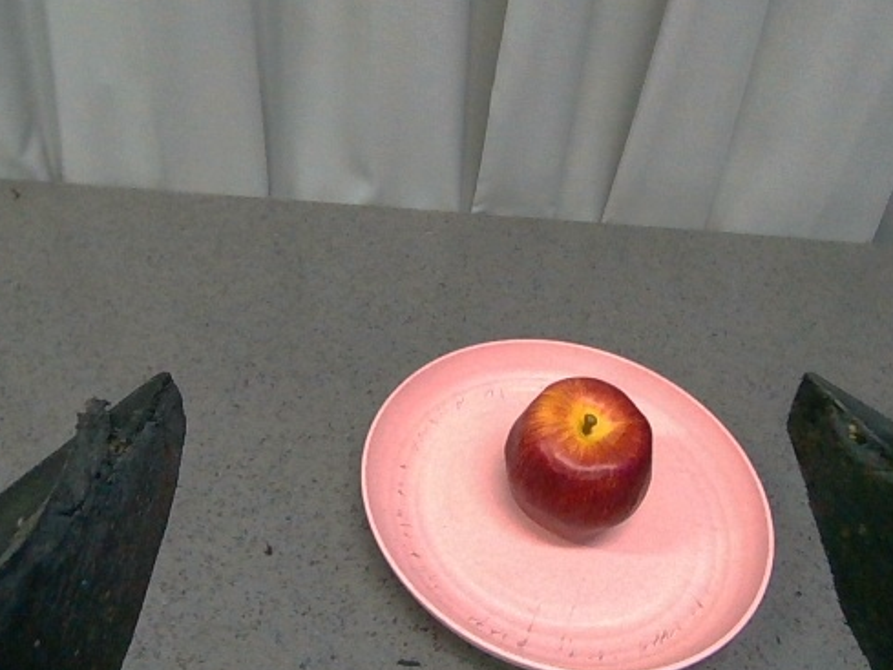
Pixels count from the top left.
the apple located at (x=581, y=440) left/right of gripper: right
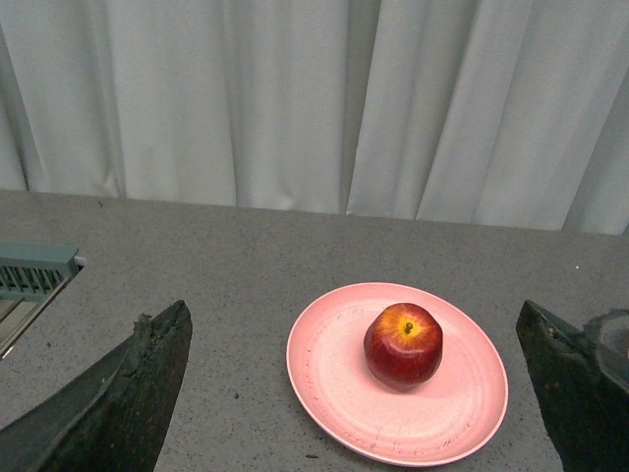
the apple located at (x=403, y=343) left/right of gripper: right
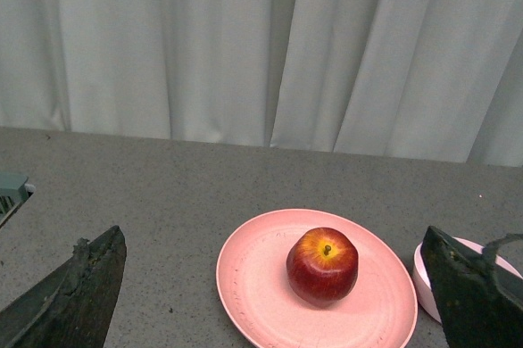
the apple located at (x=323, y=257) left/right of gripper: right
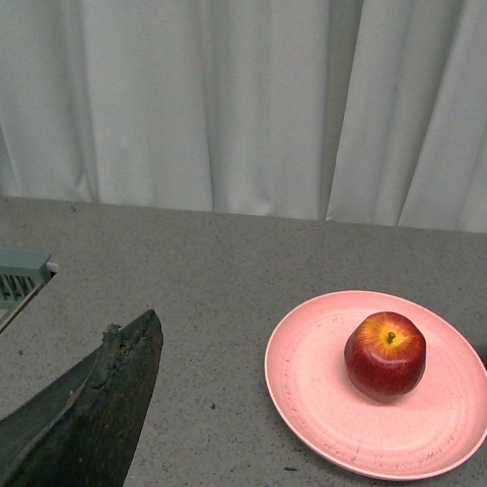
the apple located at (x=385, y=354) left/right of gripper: right
